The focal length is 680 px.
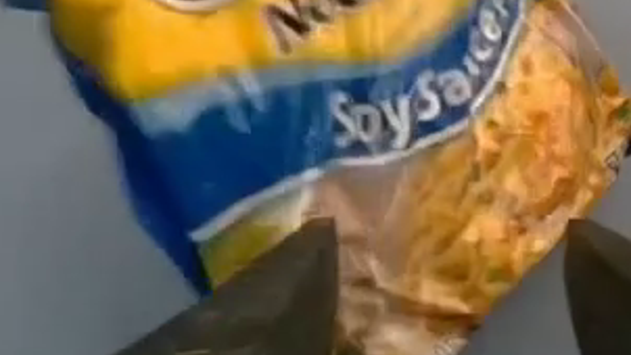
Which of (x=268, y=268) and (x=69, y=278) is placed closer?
(x=268, y=268)

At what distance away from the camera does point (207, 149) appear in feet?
0.34

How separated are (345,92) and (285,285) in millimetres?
41

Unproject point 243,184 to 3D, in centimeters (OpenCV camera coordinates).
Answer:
(-1.1, 0.1, 10.7)

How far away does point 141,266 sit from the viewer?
15.1 centimetres

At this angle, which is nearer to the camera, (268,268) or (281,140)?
(268,268)

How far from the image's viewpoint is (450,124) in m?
0.12

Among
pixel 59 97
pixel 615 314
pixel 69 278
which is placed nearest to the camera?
pixel 615 314

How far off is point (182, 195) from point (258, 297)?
30mm

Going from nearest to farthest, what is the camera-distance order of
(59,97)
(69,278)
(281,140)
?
(281,140) < (69,278) < (59,97)

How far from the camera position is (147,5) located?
0.10m

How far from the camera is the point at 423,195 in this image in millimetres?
121

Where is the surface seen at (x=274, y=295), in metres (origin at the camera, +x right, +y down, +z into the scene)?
(-0.004, 0.013, 0.079)

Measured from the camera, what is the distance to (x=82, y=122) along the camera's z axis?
0.17 m

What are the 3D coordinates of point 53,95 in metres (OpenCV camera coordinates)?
(-0.064, -0.021, 0.172)

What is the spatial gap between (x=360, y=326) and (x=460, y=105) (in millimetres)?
44

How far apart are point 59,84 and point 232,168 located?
0.288ft

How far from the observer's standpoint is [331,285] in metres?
0.10

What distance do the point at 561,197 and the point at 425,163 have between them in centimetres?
3.7

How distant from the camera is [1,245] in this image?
0.15 metres

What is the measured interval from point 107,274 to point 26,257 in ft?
0.06

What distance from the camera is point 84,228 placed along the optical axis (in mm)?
154

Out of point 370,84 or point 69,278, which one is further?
point 69,278
